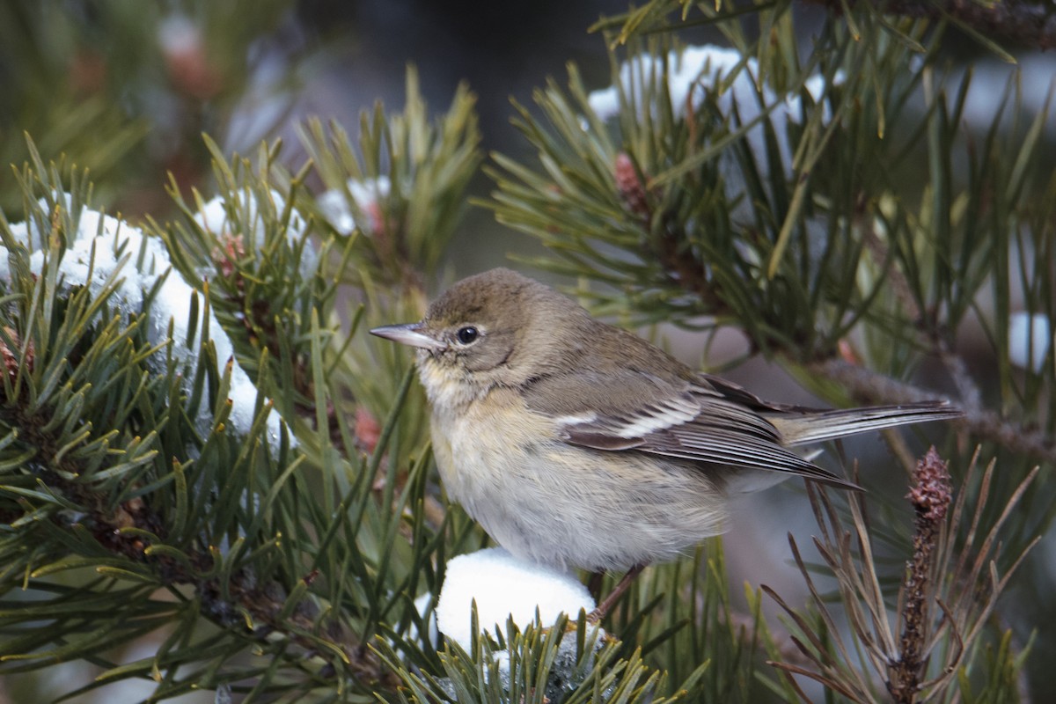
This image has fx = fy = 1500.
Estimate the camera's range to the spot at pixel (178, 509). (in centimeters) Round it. 23 cm
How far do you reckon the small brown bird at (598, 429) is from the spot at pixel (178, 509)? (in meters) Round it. 0.11 m
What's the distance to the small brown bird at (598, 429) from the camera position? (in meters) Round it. 0.32 m
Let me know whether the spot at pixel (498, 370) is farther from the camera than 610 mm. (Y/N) N
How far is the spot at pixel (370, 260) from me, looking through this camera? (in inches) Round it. 13 in
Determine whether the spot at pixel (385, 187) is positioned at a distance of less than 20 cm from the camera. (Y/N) N
